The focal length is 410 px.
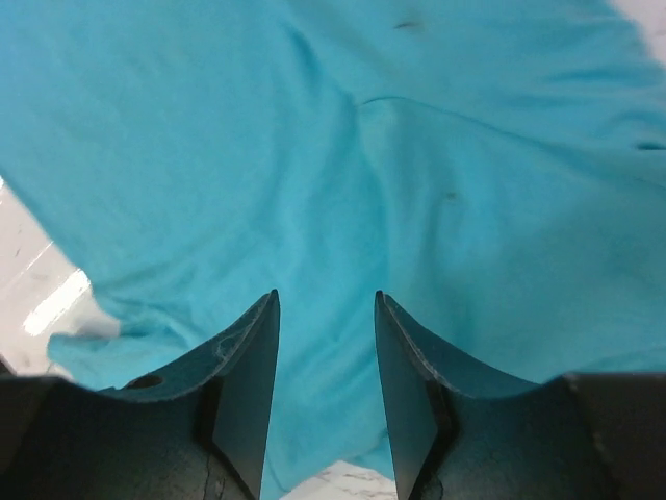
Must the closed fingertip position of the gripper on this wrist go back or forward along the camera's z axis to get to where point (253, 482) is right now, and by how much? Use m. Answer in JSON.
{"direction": "back", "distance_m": 0.047}

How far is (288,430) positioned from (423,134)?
0.195 m

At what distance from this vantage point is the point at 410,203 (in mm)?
205

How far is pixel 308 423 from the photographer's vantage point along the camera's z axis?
252mm

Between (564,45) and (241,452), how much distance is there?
0.206m

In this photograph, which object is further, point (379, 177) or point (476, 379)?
point (379, 177)

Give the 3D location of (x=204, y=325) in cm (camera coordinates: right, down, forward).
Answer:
(-8.0, 4.7, 25.8)

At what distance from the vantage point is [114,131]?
0.243 m

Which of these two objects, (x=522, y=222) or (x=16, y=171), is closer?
(x=522, y=222)

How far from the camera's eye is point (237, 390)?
85mm

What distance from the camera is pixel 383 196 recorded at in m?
0.208

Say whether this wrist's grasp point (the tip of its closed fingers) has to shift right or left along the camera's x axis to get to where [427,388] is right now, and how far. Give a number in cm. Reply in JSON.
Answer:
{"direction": "right", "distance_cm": 1.9}

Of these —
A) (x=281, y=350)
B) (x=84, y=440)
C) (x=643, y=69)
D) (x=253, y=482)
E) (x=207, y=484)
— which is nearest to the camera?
(x=84, y=440)

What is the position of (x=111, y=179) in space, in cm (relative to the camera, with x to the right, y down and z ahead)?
(-13.6, -4.4, 25.1)

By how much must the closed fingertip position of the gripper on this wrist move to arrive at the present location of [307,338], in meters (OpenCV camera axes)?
(-0.012, 0.031, 0.095)

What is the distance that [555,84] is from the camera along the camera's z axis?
18.3cm

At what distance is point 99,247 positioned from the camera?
0.264 meters

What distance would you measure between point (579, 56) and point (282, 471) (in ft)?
0.917

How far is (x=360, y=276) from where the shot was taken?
0.229 metres

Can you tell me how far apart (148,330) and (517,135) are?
0.803 feet

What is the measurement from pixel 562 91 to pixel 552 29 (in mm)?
27

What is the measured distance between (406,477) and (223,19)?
0.744ft

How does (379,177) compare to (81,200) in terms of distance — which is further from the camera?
(81,200)

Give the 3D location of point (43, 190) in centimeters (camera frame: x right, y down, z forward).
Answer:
(-18.9, -4.0, 26.4)

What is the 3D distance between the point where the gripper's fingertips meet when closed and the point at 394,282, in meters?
0.066

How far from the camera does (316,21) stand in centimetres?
20.4

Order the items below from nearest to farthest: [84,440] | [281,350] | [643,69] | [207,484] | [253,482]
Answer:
[84,440] → [207,484] → [253,482] → [643,69] → [281,350]
